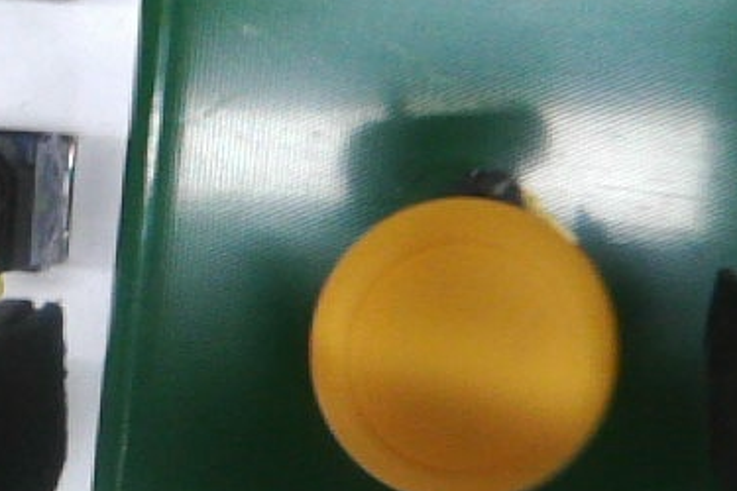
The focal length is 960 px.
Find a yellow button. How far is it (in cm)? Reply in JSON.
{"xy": [464, 348], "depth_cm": 12.2}
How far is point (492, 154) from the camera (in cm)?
19.1
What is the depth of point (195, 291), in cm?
19.6
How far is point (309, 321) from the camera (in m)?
0.194
